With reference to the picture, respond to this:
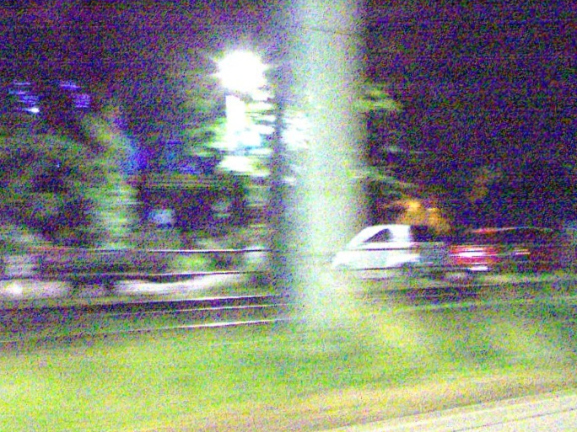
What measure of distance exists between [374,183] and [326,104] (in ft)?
76.0

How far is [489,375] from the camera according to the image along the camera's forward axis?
715cm

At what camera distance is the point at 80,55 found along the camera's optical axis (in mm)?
25336

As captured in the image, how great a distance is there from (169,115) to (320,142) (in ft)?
89.0

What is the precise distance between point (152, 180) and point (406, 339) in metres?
29.3

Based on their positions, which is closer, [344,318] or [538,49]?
[344,318]

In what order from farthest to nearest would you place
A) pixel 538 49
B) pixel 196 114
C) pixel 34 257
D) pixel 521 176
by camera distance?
pixel 521 176 → pixel 538 49 → pixel 196 114 → pixel 34 257

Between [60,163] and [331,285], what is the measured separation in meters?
20.2

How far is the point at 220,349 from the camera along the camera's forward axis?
6014mm

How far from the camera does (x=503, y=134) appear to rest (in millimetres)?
35460

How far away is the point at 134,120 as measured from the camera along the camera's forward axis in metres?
37.0

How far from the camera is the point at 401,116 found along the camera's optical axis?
121 ft

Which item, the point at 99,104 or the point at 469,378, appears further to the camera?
the point at 99,104

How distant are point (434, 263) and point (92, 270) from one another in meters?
10.0

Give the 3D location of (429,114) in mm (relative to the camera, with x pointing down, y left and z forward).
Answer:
(-4161, -5709, 37345)

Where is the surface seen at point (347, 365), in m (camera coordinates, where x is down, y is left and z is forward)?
(1.11, -0.42, 6.69)

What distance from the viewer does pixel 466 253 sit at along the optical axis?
22.7 m

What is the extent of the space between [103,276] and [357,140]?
15.2 metres

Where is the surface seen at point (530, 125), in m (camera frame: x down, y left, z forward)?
(-3.63, -9.61, 37.45)

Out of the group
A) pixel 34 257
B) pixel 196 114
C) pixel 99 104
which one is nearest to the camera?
pixel 34 257

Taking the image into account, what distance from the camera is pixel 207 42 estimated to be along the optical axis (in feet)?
60.5

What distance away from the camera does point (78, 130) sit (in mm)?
25054

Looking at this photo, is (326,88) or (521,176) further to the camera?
(521,176)
